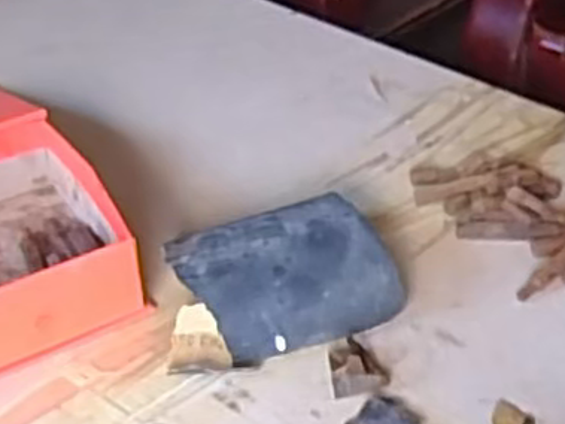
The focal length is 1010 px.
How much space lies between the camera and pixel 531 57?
1.185 m

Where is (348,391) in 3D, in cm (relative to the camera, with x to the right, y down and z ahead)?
(3.4, 9.3, 52.5)

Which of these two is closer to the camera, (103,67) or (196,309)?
(196,309)

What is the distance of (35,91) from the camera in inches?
30.15

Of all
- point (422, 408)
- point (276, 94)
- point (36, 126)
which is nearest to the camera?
point (422, 408)

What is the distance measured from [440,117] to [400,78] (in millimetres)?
58

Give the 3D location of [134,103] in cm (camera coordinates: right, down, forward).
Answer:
(-10.9, -8.0, 75.4)

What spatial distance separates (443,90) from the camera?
30.05 inches

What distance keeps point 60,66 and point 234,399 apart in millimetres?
374

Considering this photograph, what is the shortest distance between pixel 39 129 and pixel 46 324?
15.0cm

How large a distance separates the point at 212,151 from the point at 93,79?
13.6 cm

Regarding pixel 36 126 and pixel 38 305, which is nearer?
pixel 38 305

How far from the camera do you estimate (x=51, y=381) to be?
0.538m

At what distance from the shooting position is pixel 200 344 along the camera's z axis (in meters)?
0.549

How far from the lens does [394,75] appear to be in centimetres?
77.9

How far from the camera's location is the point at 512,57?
1201mm

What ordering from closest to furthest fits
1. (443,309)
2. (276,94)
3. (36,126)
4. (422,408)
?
1. (422,408)
2. (443,309)
3. (36,126)
4. (276,94)

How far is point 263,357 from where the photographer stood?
535 mm

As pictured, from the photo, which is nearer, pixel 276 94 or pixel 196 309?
pixel 196 309

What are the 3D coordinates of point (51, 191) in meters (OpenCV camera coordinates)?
(-0.150, -0.013, 0.663)

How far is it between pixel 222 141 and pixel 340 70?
129 mm

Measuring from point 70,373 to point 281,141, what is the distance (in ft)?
0.798

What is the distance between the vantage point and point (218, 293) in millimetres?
540
